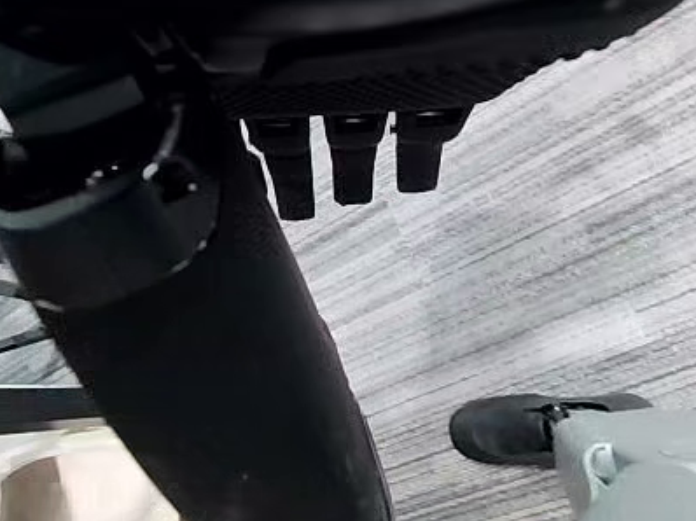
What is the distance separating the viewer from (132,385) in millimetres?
64

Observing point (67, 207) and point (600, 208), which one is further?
point (600, 208)

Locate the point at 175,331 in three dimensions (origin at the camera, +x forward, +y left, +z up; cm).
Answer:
(6.1, 2.1, -0.9)

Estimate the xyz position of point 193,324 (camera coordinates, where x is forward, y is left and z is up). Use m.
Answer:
(0.062, 0.019, -0.008)

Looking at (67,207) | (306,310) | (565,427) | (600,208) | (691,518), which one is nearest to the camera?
(67,207)

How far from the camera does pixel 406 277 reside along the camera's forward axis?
69.1 cm

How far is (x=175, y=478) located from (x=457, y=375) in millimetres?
603

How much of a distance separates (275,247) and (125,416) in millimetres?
30

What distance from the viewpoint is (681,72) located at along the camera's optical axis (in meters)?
0.62

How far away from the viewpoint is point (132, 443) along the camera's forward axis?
7.0 cm

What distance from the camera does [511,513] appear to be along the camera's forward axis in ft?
1.98

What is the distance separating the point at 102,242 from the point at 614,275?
25.24 inches

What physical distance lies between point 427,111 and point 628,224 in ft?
1.99

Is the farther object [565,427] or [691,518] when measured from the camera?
[565,427]

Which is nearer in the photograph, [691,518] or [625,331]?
[691,518]

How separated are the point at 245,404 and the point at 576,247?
62.1 centimetres

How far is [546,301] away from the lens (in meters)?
0.63

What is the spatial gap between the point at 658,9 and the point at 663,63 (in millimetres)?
683

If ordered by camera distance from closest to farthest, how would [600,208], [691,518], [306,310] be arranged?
[306,310] → [691,518] → [600,208]

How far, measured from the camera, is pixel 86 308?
0.06m

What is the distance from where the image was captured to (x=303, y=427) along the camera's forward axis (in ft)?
0.25

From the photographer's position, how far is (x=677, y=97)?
24.43 inches

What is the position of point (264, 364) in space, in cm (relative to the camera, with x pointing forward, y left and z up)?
(6.8, 1.1, -1.4)
